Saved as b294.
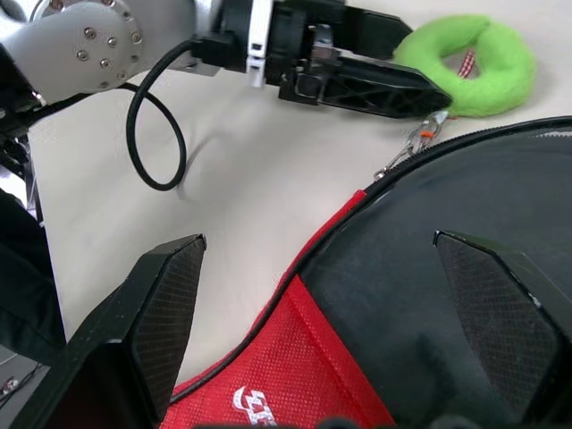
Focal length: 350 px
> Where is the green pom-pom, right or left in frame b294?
right
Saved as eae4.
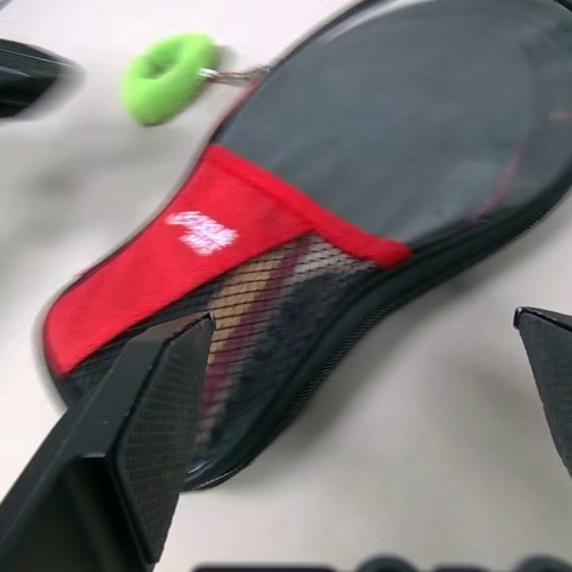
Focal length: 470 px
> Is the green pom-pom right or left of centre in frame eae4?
left
